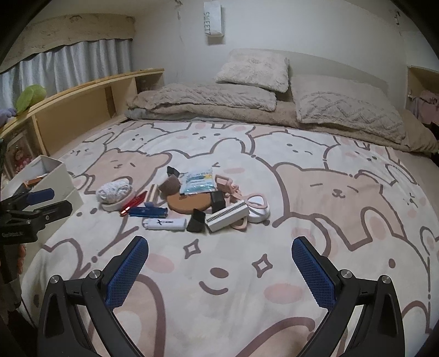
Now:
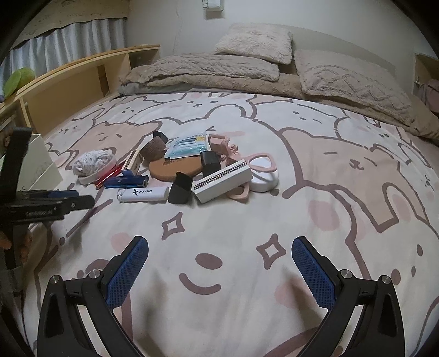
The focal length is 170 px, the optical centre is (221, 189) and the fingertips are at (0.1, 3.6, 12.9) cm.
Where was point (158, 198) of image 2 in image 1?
[178, 228]
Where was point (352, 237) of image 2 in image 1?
[325, 255]
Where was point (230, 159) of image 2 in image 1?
[233, 197]
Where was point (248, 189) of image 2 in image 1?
[246, 221]
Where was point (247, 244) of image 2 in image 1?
[245, 260]
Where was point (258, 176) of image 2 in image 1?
[254, 211]
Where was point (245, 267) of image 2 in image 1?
[244, 275]
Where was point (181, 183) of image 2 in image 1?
[197, 217]
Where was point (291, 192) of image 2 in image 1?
[279, 222]
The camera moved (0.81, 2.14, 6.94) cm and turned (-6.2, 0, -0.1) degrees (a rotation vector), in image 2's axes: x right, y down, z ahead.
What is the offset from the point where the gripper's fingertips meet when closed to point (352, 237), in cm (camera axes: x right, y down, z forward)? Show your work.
In image 1: (325, 255)
Lens distortion: too large to triangulate
Estimated depth ~ 13.9 cm
Right of the camera ~ 14.3 cm
Down from the camera ~ 5.2 cm
From the fingertips = (right, down, depth) - fingertips = (14.3, 5.2, 13.9) - (0.1, 3.6, 12.9) = (14.2, 1.6, 1.0) cm
Between the fingers? no
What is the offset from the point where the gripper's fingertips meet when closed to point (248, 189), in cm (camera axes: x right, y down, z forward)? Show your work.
In image 1: (246, 221)
Lens distortion: too large to triangulate
Estimated depth ~ 18.7 cm
Right of the camera = (x - centre x) * depth / focal length = (248 - 221) * 18.7 / 170 = 3.0 cm
Down from the camera = (y - centre y) * depth / focal length = (189 - 189) * 18.7 / 170 = 0.0 cm
From the fingertips = (right, down, depth) - fingertips = (3.0, 0.0, 18.7) - (0.1, 3.6, 12.9) = (2.9, -3.6, 5.8) cm
Between the fingers? no
